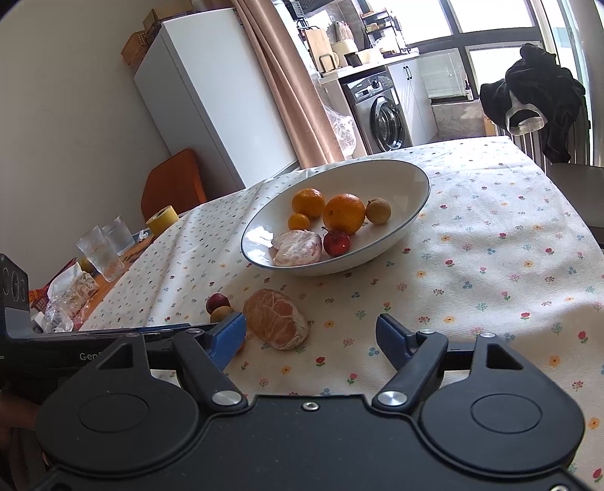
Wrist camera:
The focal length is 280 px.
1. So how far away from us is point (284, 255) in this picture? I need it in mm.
249 millimeters
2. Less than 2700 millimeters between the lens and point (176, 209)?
yes
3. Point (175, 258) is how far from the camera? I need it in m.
0.420 meters
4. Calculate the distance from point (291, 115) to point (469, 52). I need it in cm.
197.3 centimeters
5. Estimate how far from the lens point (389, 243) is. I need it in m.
0.218 meters
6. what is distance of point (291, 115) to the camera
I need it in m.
1.211 meters
